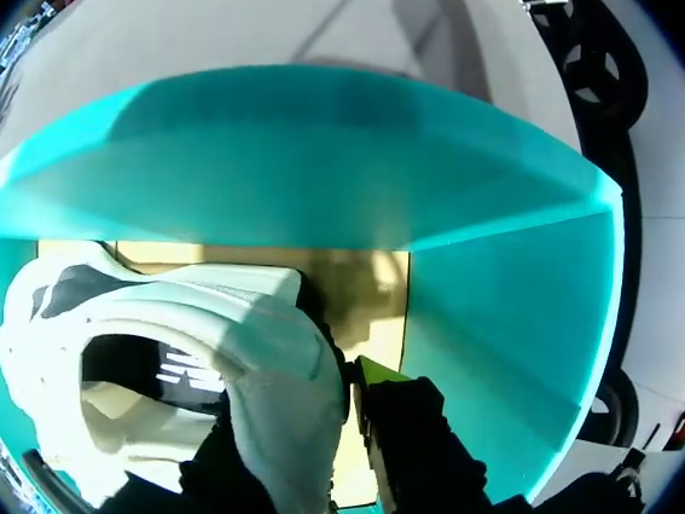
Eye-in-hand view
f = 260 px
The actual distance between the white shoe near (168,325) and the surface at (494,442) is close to 12.5 centimeters.
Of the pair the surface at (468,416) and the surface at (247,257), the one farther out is the surface at (247,257).
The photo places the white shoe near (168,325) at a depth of 6.6 centimeters.
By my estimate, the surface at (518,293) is 7.1 centimeters from the camera.
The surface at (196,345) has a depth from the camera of 6.4 centimeters.
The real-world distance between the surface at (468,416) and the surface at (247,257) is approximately 14.9 centimeters.
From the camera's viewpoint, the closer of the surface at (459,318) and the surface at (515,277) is the surface at (515,277).
